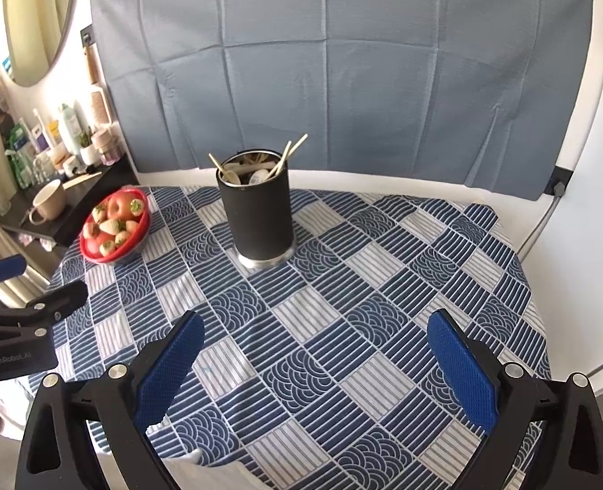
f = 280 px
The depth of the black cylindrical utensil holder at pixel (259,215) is 39.0 cm.
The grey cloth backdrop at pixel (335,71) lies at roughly 44.9 cm from the camera.
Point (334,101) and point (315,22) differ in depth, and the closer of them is point (315,22).
